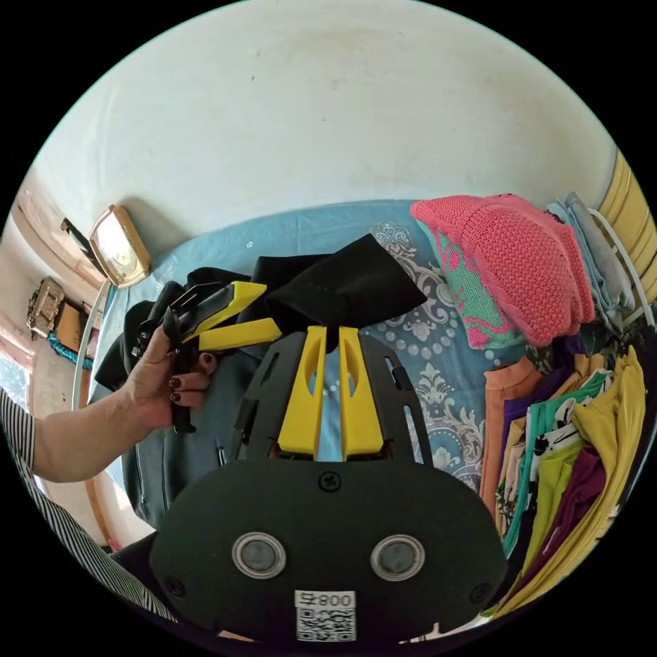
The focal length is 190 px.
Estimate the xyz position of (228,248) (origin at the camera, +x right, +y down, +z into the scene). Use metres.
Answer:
(-0.427, -0.357, 0.683)

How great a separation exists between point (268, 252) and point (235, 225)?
0.33 meters

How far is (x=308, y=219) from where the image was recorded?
0.66 m

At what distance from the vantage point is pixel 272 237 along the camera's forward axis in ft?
2.14

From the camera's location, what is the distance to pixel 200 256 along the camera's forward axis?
2.356ft

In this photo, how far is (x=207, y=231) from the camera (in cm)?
79.7

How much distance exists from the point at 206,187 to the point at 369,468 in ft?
3.41

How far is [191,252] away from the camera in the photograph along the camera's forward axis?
0.75 meters

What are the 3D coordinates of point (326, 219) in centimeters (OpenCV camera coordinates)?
(-2.4, -42.8, 64.3)

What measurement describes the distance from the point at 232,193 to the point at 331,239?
0.53m

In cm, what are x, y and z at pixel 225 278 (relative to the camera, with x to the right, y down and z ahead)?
(-34.7, -18.1, 55.5)

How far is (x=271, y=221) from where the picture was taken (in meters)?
0.69

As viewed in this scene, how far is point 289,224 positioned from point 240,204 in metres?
0.30

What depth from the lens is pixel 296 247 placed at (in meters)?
0.61

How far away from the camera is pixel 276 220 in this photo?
68.9 centimetres

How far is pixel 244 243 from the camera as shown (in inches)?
26.39

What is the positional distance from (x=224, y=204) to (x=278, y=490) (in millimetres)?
1030
